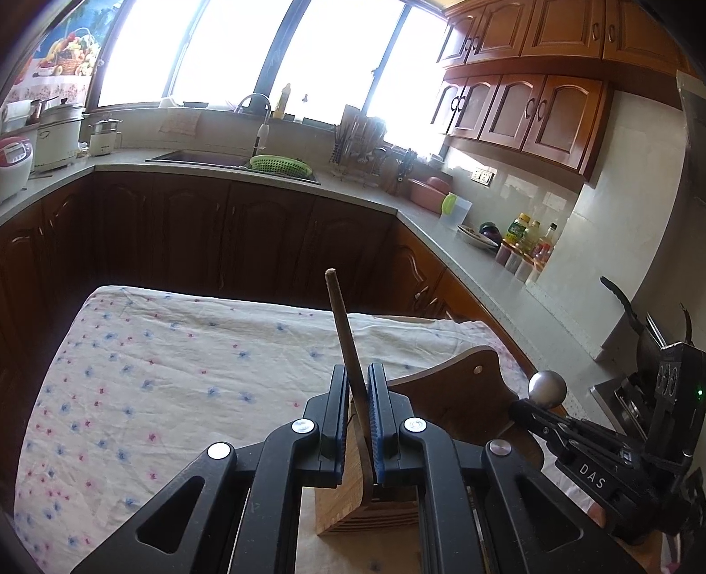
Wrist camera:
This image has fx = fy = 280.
The depth at the spot at pixel (156, 233) is 100cm.
The spot at pixel (505, 453) is at a depth of 6cm.
Between the spot at pixel (472, 317) and the spot at pixel (347, 215), the one lying at greater depth is the spot at pixel (347, 215).
The straight-line distance between the spot at pixel (347, 215) and the spot at pixel (493, 176) is 97cm.
The real-world distance between the spot at pixel (156, 233) and the spot at pixel (286, 280) is approximately 67cm.
